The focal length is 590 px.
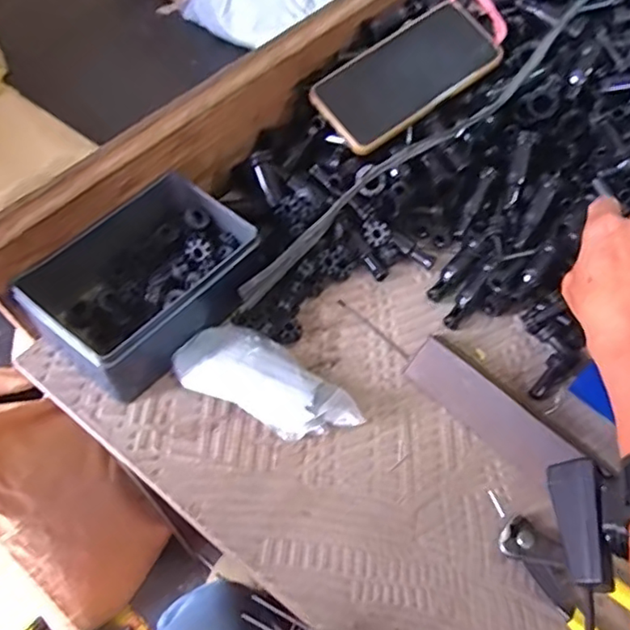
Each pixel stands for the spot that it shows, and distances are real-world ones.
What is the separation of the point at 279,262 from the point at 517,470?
0.748ft

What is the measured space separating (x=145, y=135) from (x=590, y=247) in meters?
0.31

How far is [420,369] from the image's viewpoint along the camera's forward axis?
432 millimetres

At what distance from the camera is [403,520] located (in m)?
0.38

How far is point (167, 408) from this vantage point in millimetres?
418

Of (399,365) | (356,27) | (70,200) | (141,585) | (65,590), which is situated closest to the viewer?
(70,200)

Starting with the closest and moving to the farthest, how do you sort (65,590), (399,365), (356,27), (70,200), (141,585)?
1. (70,200)
2. (399,365)
3. (356,27)
4. (65,590)
5. (141,585)

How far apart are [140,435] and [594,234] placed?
33.0 cm

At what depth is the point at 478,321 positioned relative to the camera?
47.2 cm

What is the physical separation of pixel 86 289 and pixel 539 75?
1.393ft

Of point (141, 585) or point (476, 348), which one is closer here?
point (476, 348)

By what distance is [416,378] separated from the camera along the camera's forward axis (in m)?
0.43

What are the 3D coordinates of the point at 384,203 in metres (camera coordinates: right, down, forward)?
(0.058, -0.093, 0.494)

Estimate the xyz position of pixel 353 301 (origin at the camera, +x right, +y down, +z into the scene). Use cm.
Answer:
(3.2, -1.1, 47.7)

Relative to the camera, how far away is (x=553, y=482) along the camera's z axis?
1.120ft

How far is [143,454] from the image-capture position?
0.40 meters

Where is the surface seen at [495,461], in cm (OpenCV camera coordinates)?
(12.6, 10.3, 40.3)

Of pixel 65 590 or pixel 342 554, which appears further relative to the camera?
pixel 65 590

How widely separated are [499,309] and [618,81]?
0.24 meters

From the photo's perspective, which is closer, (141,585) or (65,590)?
(65,590)

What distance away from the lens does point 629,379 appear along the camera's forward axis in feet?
1.04

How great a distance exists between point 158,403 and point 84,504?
29.0cm

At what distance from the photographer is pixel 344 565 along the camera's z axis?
36.2 cm
